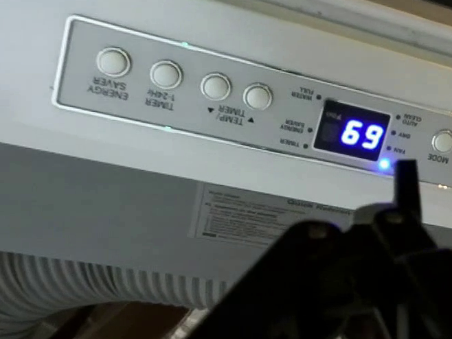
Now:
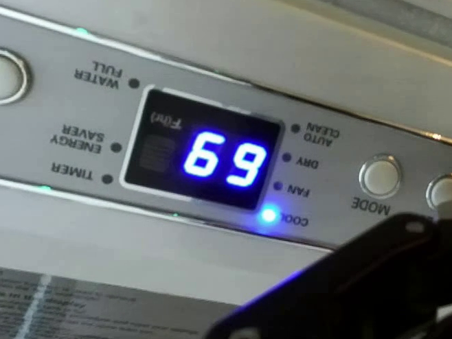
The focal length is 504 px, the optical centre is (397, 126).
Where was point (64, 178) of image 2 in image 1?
[285, 146]
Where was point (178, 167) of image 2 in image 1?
[339, 139]
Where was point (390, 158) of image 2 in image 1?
[448, 132]
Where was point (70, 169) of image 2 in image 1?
[288, 141]
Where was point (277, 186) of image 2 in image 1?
[388, 148]
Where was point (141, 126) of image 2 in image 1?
[321, 119]
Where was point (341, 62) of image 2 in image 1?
[422, 81]
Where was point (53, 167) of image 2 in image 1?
[281, 140]
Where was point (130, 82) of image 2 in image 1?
[317, 96]
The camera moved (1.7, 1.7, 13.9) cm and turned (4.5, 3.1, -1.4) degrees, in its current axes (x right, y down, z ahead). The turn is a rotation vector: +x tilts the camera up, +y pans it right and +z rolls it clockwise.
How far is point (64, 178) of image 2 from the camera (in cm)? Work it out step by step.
Same point in image 1: (285, 146)
Lens distortion: small
Corrected for the turn = (285, 146) rotated by (-4.5, -3.1, 1.4) degrees = (254, 183)
Shift in x = 254 - 64 = 190 px
Pixels from centre = 254 - 397 = -143 px
Depth = (focal length · move right - pixels from centre · move ahead) / shift = (504 · 1.7 - (-143) · 13.9) / 190 = (856.8 - (-1987.7)) / 190 = 2844.5 / 190 = 15.0 cm
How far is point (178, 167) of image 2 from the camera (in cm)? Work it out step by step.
Same point in image 1: (339, 139)
Lens distortion: small
Corrected for the turn = (339, 139) rotated by (-4.5, -3.1, 1.4) degrees = (310, 177)
Shift in x = 310 - 178 = 132 px
Pixels from centre = 310 - 397 = -87 px
Depth = (focal length · move right - pixels from centre · move ahead) / shift = (504 · 1.7 - (-87) · 13.9) / 132 = (856.8 - (-1209.3)) / 132 = 2066.1 / 132 = 15.7 cm
